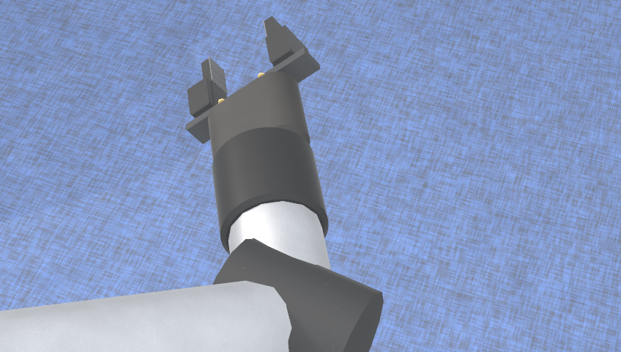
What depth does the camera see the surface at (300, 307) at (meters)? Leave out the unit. 0.60
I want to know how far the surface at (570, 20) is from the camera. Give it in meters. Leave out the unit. 2.45
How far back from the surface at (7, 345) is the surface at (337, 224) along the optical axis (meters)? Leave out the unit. 1.63
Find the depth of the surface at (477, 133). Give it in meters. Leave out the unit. 2.26
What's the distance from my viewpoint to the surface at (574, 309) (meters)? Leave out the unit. 2.02
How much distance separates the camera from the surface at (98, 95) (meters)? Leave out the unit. 2.32
